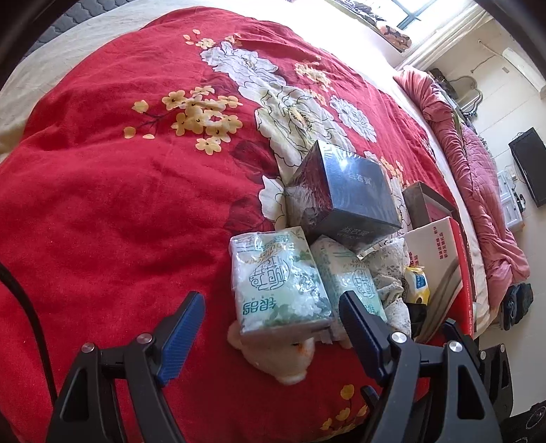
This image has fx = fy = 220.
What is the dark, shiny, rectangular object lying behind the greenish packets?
It is a dark box that looks wrapped in clear plastic.
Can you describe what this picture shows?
A wide-angle view shows a robot gripper's dark fingers near a pile of boxes and wrapped packets on a red floral bedspread, with part of a room in the background.
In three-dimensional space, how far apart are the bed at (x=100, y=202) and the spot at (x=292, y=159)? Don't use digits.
Eighteen centimetres
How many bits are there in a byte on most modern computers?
Eight bits.
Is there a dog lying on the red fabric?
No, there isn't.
